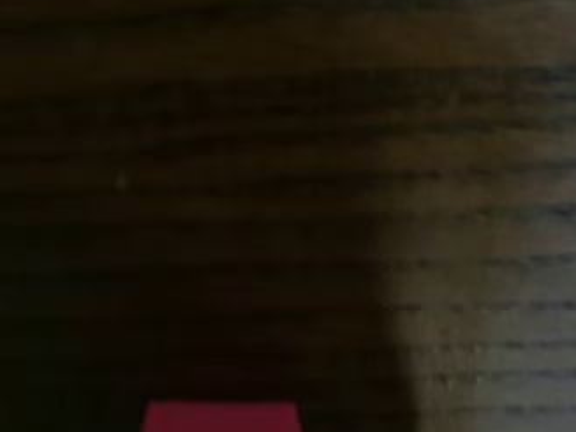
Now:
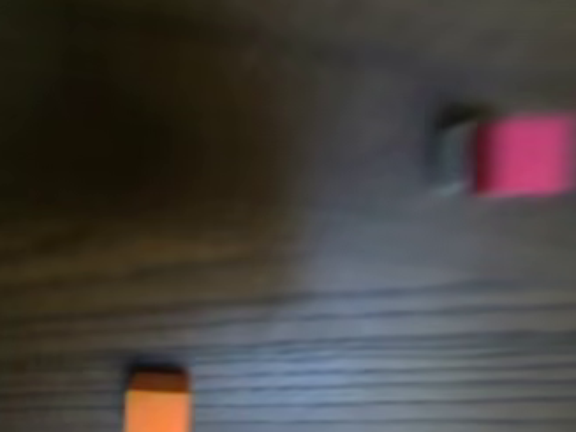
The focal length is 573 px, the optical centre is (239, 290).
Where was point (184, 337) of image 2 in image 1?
out of view
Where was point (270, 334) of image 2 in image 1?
out of view
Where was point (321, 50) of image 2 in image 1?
out of view
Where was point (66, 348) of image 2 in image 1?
out of view
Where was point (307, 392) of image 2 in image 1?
out of view
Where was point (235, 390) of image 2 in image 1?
out of view
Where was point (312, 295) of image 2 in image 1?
out of view
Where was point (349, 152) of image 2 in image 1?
out of view
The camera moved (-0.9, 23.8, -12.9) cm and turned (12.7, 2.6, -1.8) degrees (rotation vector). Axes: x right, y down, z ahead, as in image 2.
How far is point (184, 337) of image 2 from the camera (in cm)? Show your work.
Match in image 1: out of view, so can't triangulate
Estimated depth ~ 25.2 cm
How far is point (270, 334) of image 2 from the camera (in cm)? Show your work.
Match in image 1: out of view, so can't triangulate
Estimated depth ~ 25.3 cm
